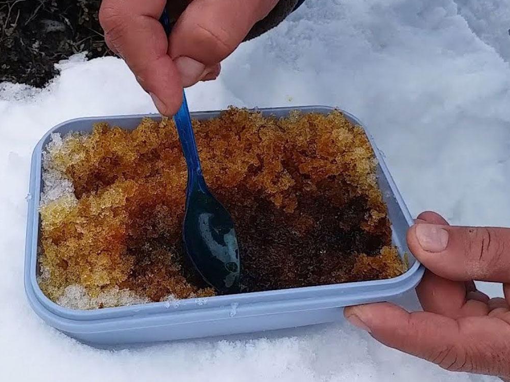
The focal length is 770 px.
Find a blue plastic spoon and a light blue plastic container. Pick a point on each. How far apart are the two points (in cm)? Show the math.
Blue plastic spoon: at (204, 216), depth ≈ 37.5 cm
Light blue plastic container: at (214, 306), depth ≈ 34.9 cm
Gap in the image plane ≈ 3.9 cm
Depth gap = 37.5 − 34.9 = 2.6 cm
Straight-line distance = √(gap in the image plane² + depth gap²) = √(3.9² + 2.6²) = 4.7 cm
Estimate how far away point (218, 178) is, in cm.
40.1
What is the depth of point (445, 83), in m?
0.517
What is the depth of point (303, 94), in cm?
50.4
